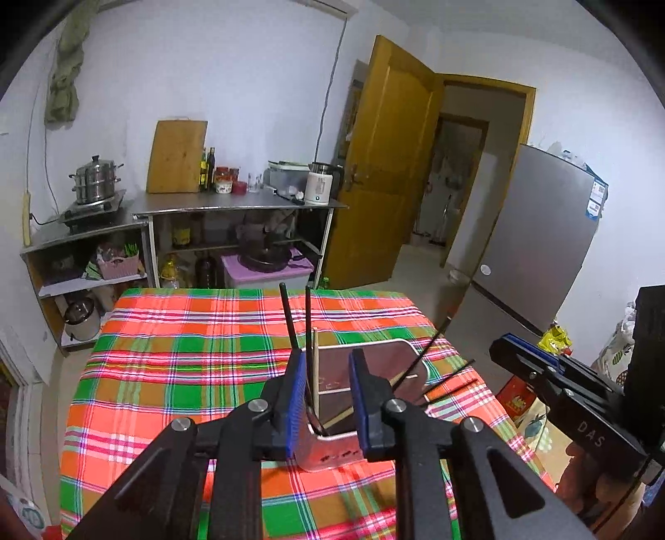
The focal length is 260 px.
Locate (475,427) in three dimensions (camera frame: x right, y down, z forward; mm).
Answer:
(46, 43, 63)

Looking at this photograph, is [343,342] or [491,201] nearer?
[343,342]

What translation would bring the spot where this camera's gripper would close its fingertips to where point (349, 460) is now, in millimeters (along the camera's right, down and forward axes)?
(27, 192, 155)

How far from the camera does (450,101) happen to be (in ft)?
7.853

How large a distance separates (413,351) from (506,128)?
3.153 meters

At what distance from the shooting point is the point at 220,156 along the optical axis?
4.289ft

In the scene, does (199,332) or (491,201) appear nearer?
(199,332)

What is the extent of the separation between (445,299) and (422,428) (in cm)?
253.3

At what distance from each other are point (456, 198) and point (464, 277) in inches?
58.53

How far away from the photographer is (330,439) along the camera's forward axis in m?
0.215

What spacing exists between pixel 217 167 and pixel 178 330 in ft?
4.264

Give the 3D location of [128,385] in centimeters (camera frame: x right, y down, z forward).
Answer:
(-30.9, 14.6, 28.1)

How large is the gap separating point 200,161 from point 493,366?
1970 millimetres

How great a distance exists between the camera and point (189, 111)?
1.037 m

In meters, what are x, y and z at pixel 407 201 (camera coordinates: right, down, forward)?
(0.652, -0.740, 1.972)

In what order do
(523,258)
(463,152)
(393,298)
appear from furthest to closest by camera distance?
(463,152)
(523,258)
(393,298)

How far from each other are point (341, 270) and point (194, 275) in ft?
3.474

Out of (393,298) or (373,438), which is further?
(393,298)

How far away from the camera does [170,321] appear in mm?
439

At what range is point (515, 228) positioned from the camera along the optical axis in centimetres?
93.7

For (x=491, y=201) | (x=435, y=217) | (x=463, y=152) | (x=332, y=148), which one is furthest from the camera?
(x=435, y=217)

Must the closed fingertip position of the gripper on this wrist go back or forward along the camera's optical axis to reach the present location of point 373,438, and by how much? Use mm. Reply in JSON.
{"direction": "back", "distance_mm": 62}

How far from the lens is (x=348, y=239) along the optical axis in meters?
1.797

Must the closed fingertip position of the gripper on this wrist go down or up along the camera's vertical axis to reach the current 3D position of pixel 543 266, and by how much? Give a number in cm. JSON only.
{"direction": "up", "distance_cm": 14.3}

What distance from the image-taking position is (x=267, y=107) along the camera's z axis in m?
1.285

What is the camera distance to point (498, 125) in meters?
1.995

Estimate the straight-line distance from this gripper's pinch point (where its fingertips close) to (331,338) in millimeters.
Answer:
364
